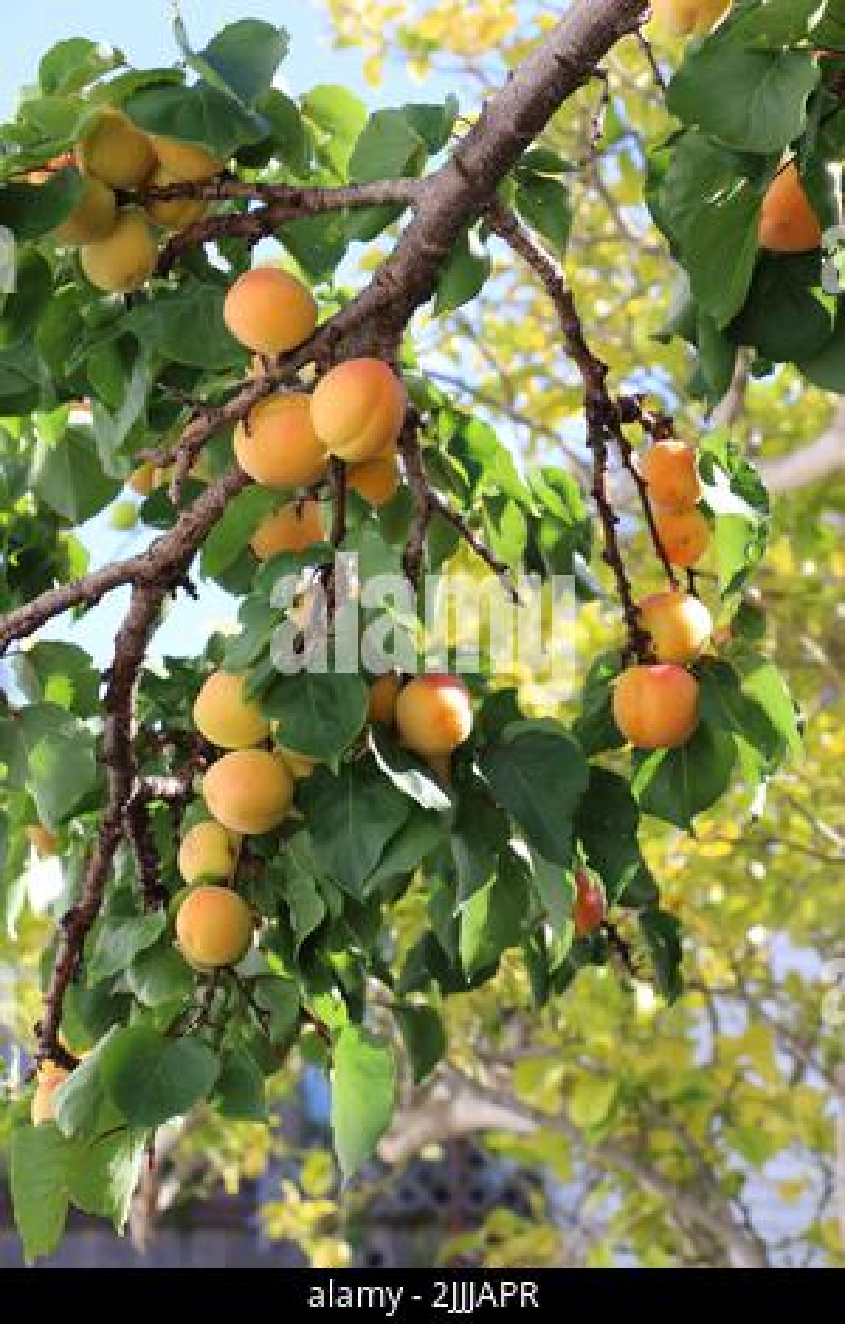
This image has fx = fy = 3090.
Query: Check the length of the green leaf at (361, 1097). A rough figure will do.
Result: 7 centimetres
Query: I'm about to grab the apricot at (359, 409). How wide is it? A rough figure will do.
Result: 5 centimetres
